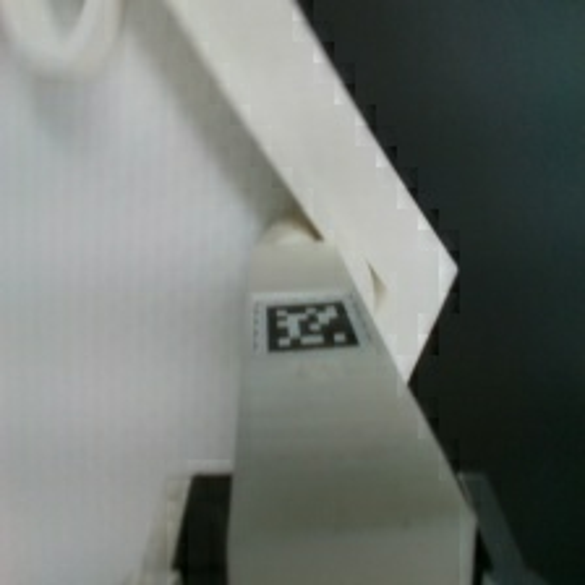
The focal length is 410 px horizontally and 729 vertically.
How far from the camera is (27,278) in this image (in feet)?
0.547

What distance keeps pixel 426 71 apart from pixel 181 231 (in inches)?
4.37

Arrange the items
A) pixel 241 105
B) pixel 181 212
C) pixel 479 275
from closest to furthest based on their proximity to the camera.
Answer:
pixel 241 105 < pixel 181 212 < pixel 479 275

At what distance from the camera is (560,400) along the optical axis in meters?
0.205

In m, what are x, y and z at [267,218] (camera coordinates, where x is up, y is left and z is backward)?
(0.017, 0.012, -0.174)

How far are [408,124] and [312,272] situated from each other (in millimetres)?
84

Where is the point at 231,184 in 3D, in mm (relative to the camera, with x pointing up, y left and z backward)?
(24, 27, -171)

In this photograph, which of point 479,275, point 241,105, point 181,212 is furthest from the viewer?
point 479,275

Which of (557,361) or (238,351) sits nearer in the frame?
(238,351)

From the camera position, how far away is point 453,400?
198mm

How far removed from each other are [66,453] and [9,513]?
2.9 centimetres

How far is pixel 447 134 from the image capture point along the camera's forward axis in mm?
182

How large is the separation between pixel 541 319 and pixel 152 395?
0.182m

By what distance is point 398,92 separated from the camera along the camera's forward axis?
0.582ft

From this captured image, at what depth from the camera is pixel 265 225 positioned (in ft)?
0.572

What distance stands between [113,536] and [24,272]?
2.89 inches

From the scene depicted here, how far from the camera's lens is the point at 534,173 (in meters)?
0.189

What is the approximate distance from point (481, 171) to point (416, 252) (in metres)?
0.051

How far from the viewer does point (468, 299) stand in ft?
0.632

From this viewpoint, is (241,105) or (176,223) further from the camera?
(176,223)

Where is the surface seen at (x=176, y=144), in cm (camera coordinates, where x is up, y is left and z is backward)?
(3.2, 4.9, -16.7)

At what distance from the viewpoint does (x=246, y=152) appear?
0.170 m

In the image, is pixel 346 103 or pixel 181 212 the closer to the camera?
pixel 346 103
